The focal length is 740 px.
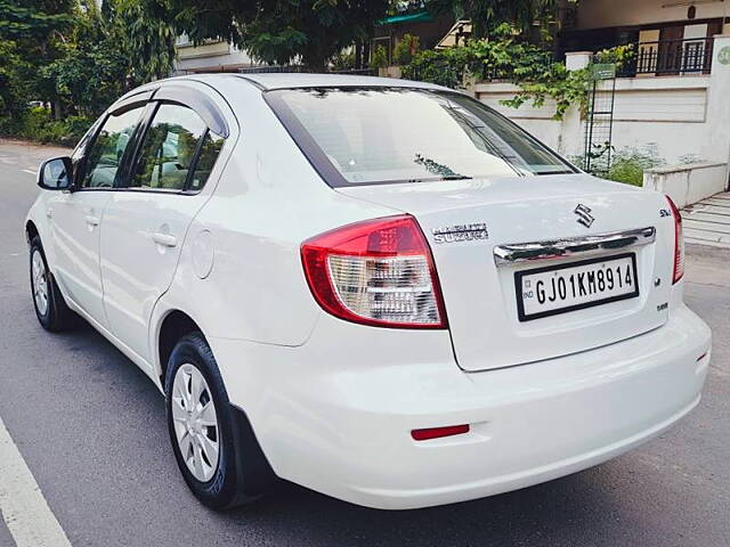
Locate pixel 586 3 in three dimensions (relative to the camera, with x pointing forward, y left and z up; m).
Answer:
(17.89, -5.38, 6.55)

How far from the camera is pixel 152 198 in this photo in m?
3.24

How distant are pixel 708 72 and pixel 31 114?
97.2 ft

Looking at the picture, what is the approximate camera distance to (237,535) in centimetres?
270

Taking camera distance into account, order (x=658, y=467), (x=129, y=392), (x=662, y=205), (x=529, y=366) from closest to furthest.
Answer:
(x=529, y=366) → (x=662, y=205) → (x=658, y=467) → (x=129, y=392)

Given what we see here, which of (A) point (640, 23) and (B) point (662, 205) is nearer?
(B) point (662, 205)

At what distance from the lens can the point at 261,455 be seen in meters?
2.54

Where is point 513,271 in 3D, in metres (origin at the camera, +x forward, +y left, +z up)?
(2.29, -0.46, 0.01)

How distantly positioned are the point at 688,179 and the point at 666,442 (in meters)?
7.51

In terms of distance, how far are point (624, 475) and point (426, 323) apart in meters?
1.54

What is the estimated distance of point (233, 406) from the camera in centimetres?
251

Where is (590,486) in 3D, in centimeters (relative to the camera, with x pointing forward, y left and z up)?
(306, -94, -88)

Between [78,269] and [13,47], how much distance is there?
100ft

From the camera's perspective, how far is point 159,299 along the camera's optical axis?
9.85 feet

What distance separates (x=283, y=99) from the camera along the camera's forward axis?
9.61 feet

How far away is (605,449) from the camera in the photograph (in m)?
2.37

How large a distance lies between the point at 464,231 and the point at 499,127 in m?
1.30

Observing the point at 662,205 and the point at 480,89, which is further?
the point at 480,89

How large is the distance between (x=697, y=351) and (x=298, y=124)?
168 cm

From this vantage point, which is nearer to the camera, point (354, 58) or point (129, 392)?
point (129, 392)

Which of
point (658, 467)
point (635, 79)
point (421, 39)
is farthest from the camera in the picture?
point (421, 39)

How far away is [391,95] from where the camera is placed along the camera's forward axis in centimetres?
322

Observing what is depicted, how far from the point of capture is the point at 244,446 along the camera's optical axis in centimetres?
251
